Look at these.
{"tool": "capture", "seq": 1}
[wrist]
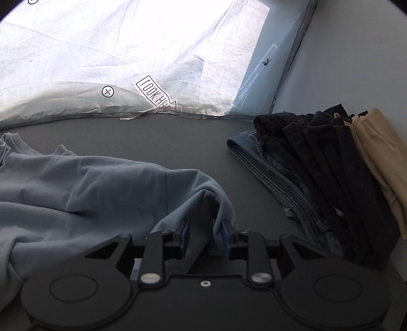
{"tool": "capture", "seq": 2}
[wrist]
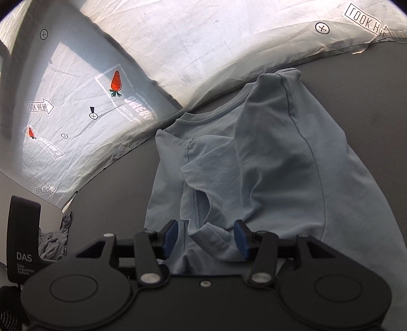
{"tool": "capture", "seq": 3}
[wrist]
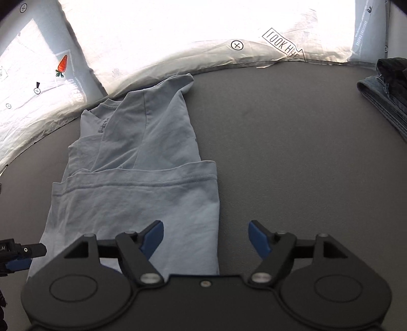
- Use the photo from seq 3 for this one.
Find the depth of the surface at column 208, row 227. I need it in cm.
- 18.0 centimetres
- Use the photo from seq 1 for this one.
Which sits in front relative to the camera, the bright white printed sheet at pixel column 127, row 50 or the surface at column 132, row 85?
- The bright white printed sheet at pixel column 127, row 50
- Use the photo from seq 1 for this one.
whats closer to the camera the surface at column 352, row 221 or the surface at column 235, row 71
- The surface at column 352, row 221
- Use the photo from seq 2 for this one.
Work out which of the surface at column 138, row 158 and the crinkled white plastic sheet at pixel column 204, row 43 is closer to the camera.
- The crinkled white plastic sheet at pixel column 204, row 43
